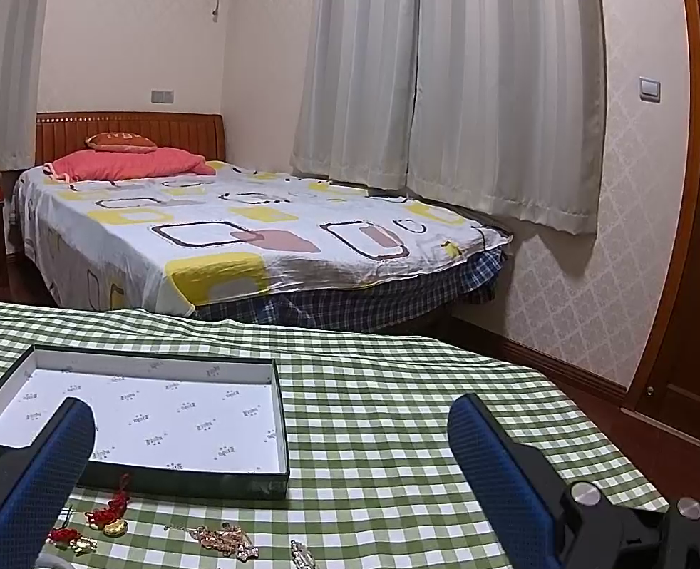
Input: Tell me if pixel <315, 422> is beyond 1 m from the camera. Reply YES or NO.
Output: NO.
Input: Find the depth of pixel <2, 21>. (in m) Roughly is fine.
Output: It's roughly 1.53 m from the lens.
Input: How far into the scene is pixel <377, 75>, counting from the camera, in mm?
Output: About 1965 mm from the camera.
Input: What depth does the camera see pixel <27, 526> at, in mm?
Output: I'd estimate 59 mm.
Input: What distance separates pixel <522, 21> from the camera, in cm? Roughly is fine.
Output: Pixel <522, 21> sits about 145 cm away.
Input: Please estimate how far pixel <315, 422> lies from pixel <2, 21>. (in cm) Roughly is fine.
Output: Around 270 cm, point to point.
